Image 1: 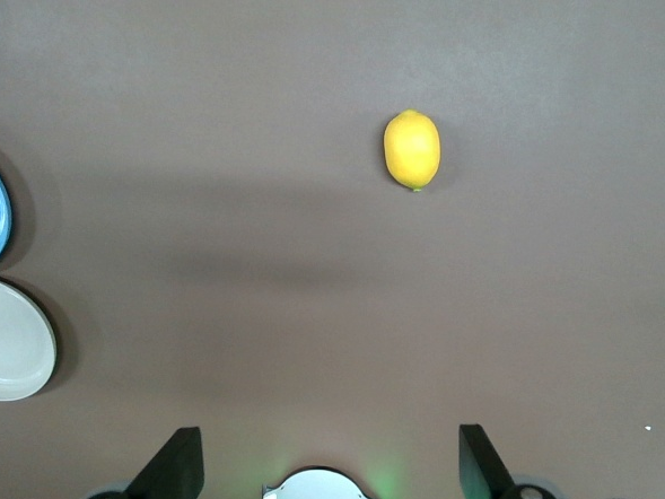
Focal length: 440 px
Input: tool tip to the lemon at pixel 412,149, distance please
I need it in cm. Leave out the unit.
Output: 38.0
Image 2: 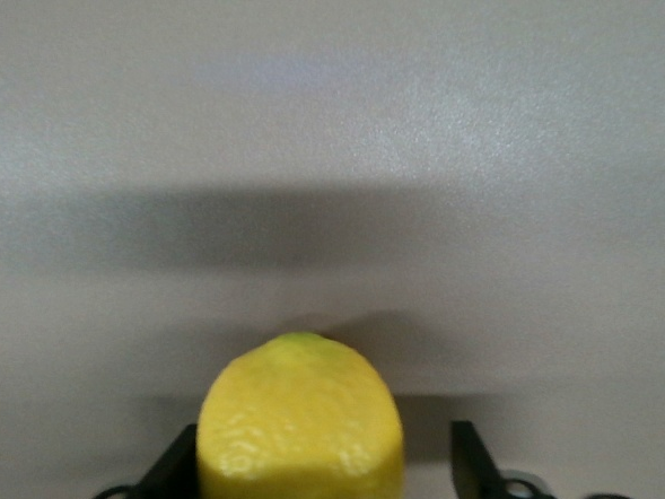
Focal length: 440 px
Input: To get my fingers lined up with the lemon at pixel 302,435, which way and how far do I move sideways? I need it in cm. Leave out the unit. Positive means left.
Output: 0.5
